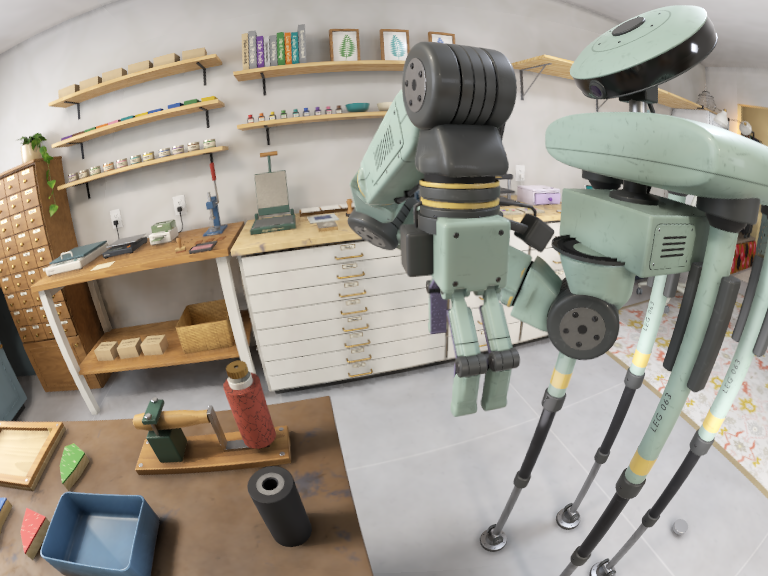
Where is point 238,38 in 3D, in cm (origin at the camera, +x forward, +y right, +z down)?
(162.8, -83.9, -143.9)

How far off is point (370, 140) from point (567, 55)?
5.619 ft

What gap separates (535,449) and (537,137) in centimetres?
224.4

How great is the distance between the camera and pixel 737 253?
9.635ft

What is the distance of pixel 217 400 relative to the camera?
5.976 ft

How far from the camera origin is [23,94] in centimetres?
127.5

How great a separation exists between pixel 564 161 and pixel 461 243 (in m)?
0.400

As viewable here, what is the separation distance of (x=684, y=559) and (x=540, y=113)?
271.5cm

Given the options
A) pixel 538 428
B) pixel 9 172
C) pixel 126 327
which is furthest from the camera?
pixel 126 327

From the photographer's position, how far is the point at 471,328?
0.255 meters

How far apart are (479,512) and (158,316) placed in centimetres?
220.5

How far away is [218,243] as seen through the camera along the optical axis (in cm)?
157.9

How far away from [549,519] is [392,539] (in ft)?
1.934

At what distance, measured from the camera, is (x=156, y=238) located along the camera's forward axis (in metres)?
1.663

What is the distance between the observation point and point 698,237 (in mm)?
358

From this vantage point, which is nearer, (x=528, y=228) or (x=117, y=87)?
(x=528, y=228)

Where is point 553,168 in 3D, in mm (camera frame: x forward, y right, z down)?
(2428, 1278, -901)

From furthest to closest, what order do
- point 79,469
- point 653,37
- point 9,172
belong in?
point 9,172 → point 79,469 → point 653,37

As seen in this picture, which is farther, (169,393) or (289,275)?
(169,393)

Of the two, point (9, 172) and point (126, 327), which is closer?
point (9, 172)

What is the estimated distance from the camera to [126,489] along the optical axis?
15.02 inches

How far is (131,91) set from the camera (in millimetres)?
1560

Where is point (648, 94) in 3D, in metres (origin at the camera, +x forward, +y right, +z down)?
(0.345, 0.354, -0.259)
